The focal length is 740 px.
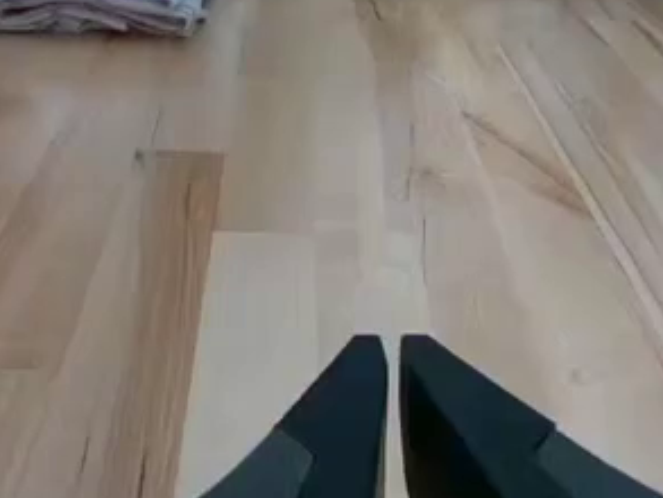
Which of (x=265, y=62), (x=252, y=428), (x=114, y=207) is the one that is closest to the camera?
(x=252, y=428)

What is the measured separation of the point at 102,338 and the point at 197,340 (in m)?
0.03

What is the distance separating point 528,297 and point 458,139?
0.380 feet

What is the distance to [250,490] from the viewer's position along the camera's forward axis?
6.3cm

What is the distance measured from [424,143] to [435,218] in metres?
0.06

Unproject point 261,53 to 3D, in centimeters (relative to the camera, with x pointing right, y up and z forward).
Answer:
(-4.2, 11.8, 43.8)

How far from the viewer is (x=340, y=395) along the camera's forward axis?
83 mm

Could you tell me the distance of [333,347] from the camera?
257 millimetres

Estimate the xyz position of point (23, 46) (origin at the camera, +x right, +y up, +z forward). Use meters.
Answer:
(-0.183, 0.121, 0.431)

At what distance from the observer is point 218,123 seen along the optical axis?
1.209 ft

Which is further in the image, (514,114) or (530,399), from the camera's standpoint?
(514,114)

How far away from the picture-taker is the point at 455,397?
0.271 ft

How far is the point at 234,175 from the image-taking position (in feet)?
1.10

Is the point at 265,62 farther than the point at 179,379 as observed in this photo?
Yes

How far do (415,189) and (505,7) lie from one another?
0.26m

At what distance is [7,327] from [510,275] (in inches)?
7.42

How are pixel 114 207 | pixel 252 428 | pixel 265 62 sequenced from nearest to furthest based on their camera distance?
1. pixel 252 428
2. pixel 114 207
3. pixel 265 62

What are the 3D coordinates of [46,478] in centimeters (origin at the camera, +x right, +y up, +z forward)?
(-8.2, -6.6, 21.0)

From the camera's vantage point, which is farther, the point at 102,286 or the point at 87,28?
the point at 87,28

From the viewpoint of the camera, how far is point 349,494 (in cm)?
6.1

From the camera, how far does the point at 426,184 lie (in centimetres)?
33.8

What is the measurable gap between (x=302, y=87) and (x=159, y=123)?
84 mm

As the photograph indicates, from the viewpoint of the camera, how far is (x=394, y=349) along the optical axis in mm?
258
